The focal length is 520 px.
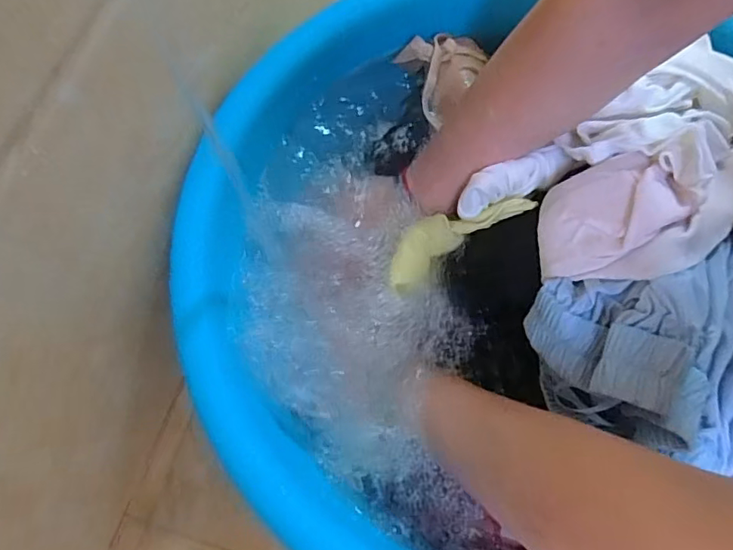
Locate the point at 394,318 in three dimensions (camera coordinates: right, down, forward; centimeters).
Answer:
(2.0, 3.1, 36.9)

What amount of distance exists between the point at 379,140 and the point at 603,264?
20.9cm

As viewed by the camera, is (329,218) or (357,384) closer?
(357,384)

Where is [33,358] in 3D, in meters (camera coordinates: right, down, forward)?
(-0.178, 0.045, 0.280)

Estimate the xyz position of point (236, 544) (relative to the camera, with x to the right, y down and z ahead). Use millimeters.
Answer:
(-109, 226, 439)

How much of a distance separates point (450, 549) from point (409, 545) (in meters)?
0.025

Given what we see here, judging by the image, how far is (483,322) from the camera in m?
0.379

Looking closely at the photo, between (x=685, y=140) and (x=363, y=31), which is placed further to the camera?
(x=363, y=31)

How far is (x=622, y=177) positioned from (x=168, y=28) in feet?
0.984

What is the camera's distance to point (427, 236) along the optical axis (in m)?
0.393

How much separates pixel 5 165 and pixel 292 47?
248 mm

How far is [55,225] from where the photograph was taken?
10.76 inches

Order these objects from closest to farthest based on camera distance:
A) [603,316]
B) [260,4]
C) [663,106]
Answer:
[603,316], [663,106], [260,4]

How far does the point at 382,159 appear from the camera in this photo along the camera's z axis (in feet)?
1.412

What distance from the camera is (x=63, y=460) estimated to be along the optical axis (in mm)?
333

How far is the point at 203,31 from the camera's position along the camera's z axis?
362 mm

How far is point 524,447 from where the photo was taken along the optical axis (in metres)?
0.253

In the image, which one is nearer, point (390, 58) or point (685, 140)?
point (685, 140)

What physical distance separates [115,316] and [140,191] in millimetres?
85

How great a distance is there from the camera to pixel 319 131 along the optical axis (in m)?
0.435

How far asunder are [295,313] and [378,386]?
0.257 ft

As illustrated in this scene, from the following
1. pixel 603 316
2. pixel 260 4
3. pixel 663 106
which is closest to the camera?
pixel 603 316

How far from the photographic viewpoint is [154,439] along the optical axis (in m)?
0.450
